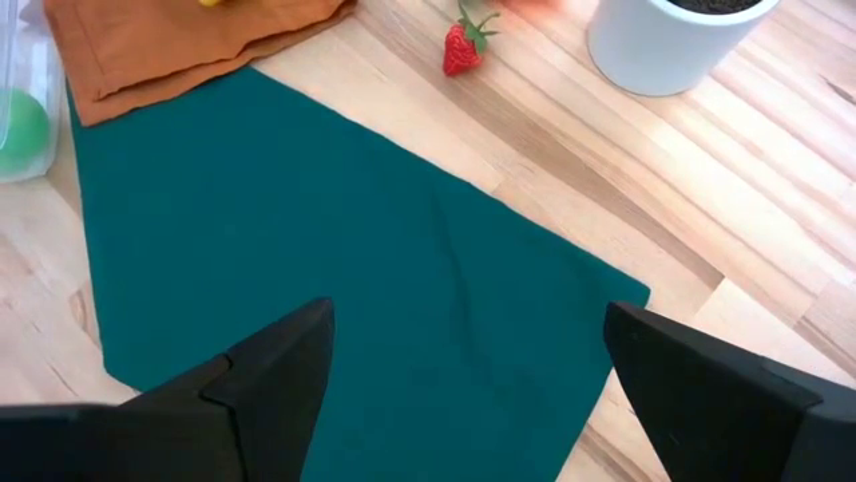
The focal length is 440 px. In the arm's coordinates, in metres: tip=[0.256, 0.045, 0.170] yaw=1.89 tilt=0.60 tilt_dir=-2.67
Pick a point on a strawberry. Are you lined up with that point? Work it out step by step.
Strawberry: at (468, 35)
Where the gripper would land if lowered straight down: (468, 336)
Offset right in the image ≈ 0.004 m
Offset up in the image ≈ 0.204 m
Image right, in the arm's axes = (cos(yaw), sin(yaw)) = (cos(1.89), sin(1.89)) = (-0.314, 0.949)
Image up, in the arm's axes = (-sin(yaw), cos(yaw)) = (-0.949, -0.314)
Move = offset right × image right + offset up × image up = 0.004 × (-0.314, 0.949) + 0.204 × (-0.949, -0.314) = (-0.195, -0.060) m
New position = tip + move = (0.256, 0.045) + (-0.195, -0.060) = (0.061, -0.015) m
Distance to move = √((-0.195)² + (-0.060)²) = 0.204 m
Lined up (within 0.02 m)? 0.204 ≥ 0.02, so no
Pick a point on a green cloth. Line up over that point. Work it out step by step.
Green cloth: at (260, 208)
Where the gripper would land if lowered straight down: (468, 336)
Offset right in the image ≈ -0.145 m
Offset up in the image ≈ 0.088 m
Image right, in the arm's axes = (cos(yaw), sin(yaw)) = (cos(1.89), sin(1.89)) = (-0.314, 0.949)
Image up, in the arm's axes = (-sin(yaw), cos(yaw)) = (-0.949, -0.314)
Move = offset right × image right + offset up × image up = -0.145 × (-0.314, 0.949) + 0.088 × (-0.949, -0.314) = (-0.038, -0.165) m
New position = tip + move = (0.256, 0.045) + (-0.038, -0.165) = (0.218, -0.120) m
Distance to move = √((-0.038)² + (-0.165)²) = 0.169 m
Lined up before moving (within 0.02 m)? 0.169 ≥ 0.02, so no
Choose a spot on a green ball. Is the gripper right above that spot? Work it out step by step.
Green ball: at (28, 135)
Where the gripper would land if lowered straight down: (468, 336)
Offset right in the image ≈ -0.300 m
Offset up in the image ≈ 0.134 m
Image right, in the arm's axes = (cos(yaw), sin(yaw)) = (cos(1.89), sin(1.89)) = (-0.314, 0.949)
Image up, in the arm's axes = (-sin(yaw), cos(yaw)) = (-0.949, -0.314)
Move = offset right × image right + offset up × image up = -0.300 × (-0.314, 0.949) + 0.134 × (-0.949, -0.314) = (-0.033, -0.327) m
New position = tip + move = (0.256, 0.045) + (-0.033, -0.327) = (0.223, -0.282) m
Distance to move = √((-0.033)² + (-0.327)²) = 0.329 m
Lined up (within 0.02 m)? 0.329 ≥ 0.02, so no
